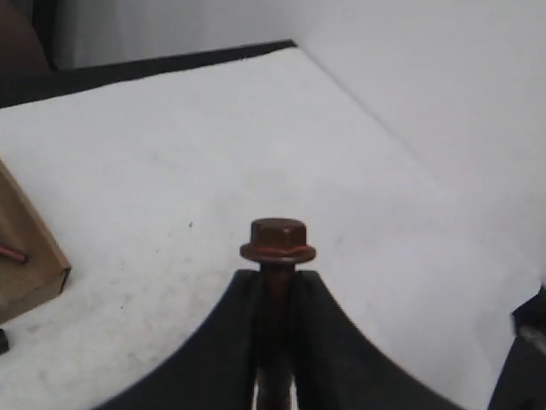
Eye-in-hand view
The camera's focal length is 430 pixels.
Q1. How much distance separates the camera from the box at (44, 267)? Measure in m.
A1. 0.369 m.

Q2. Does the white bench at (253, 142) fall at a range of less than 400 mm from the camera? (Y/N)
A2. N.

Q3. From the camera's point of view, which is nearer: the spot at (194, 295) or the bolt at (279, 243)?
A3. The bolt at (279, 243).

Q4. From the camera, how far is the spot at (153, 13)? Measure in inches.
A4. 40.6 in.

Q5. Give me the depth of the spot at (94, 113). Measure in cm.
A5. 51.4 cm.

